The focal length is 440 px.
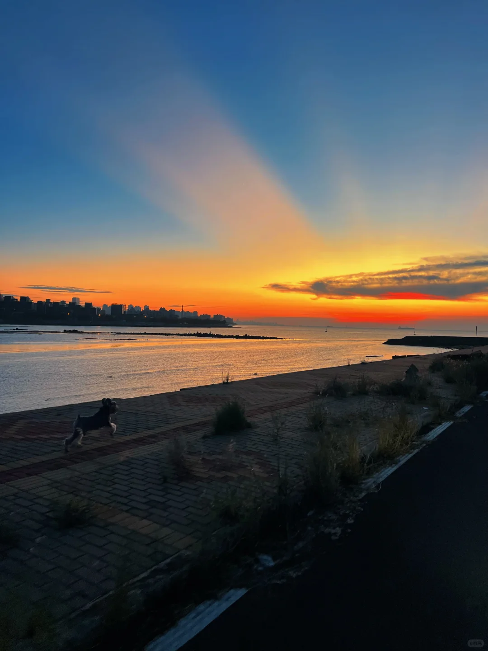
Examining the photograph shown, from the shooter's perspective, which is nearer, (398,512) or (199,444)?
(398,512)

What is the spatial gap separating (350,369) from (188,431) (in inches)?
598

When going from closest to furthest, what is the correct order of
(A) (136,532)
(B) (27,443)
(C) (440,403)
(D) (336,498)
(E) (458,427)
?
(A) (136,532) → (D) (336,498) → (B) (27,443) → (E) (458,427) → (C) (440,403)

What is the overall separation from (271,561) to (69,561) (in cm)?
166

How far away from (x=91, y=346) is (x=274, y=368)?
3148 centimetres

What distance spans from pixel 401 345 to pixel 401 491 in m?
77.0

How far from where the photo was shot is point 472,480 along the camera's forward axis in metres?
5.85

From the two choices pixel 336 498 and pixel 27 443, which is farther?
pixel 27 443

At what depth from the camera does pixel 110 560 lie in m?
3.63

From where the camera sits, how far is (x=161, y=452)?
266 inches

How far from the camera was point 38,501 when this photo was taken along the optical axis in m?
4.81

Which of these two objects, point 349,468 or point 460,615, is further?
point 349,468

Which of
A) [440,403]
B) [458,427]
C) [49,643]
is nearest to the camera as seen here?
[49,643]

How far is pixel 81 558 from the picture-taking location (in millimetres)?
3656

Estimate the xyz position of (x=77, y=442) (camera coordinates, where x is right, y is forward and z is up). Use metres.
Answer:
(-2.58, 6.80, -1.81)

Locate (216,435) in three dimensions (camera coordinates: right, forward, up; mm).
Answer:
(-498, 8016, -2005)

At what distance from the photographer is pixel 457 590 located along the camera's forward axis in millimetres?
3303

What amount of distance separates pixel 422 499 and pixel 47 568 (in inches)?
157

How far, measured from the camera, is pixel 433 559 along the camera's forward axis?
3.76 metres

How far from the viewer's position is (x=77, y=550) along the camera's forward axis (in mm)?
3762

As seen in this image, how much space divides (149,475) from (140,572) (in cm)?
230

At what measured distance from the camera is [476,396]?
1323 cm

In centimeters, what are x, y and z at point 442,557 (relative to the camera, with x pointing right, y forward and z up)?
(171, 379, -200)
